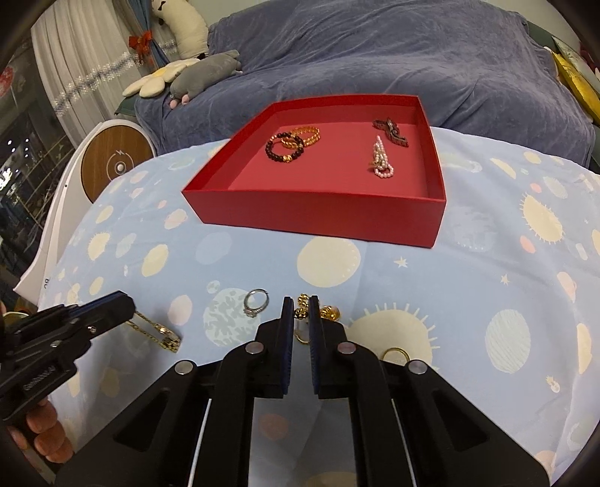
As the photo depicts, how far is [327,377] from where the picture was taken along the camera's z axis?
69 millimetres

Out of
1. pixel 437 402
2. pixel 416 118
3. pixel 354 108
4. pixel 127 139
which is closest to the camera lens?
pixel 437 402

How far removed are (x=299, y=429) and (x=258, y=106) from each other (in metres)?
0.926

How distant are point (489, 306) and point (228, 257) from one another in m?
0.225

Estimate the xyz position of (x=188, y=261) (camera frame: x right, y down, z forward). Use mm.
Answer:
(-114, 19, 218)

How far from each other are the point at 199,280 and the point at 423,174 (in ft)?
0.826

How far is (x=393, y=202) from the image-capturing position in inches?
5.57

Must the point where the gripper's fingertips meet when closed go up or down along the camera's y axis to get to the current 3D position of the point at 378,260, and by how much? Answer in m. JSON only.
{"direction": "up", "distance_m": 0.023}

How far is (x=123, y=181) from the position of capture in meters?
0.413

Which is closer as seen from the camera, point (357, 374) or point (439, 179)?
point (357, 374)

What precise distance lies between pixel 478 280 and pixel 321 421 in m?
0.149

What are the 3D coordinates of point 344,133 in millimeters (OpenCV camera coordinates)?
(65, -161, 307)

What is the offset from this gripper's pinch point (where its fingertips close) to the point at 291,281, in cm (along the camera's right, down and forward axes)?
(-0.7, -0.7, 4.9)

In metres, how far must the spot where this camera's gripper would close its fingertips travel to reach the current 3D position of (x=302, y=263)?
0.061

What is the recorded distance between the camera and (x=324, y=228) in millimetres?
189

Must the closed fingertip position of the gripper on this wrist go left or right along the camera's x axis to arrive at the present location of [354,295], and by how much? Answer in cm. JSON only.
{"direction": "right", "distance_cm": 3.8}

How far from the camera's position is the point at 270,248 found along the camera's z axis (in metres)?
0.204

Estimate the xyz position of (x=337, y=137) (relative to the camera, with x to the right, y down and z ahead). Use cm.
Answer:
(5.3, -15.1, 30.2)

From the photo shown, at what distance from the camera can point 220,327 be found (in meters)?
0.164

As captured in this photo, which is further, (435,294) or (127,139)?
(127,139)

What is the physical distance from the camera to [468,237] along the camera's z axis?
0.523 ft

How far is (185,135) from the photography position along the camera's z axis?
93.4 cm

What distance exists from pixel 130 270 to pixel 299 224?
224mm

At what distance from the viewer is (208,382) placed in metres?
0.064

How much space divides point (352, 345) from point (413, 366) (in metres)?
0.024

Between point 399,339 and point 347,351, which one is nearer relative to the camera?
point 347,351

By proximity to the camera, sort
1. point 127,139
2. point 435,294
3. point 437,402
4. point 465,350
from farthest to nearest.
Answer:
point 127,139 → point 435,294 → point 465,350 → point 437,402
